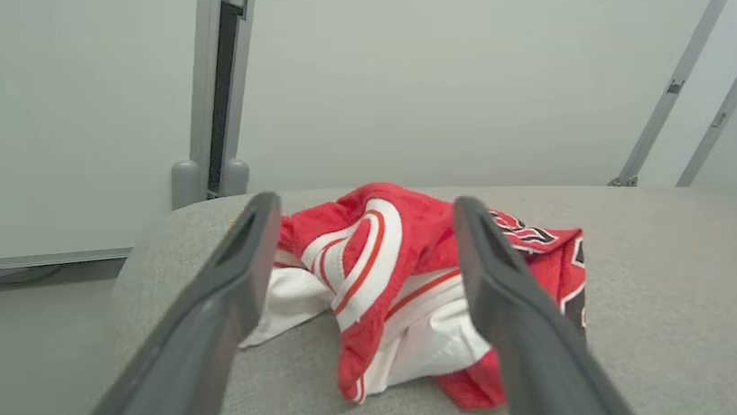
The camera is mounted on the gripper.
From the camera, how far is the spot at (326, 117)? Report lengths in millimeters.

764 mm

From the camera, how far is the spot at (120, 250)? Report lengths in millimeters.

730 mm

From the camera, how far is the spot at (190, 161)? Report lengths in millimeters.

699 mm

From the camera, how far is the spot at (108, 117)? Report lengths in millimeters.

613 mm

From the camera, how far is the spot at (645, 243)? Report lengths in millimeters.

459 mm

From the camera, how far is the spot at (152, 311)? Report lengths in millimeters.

312 mm

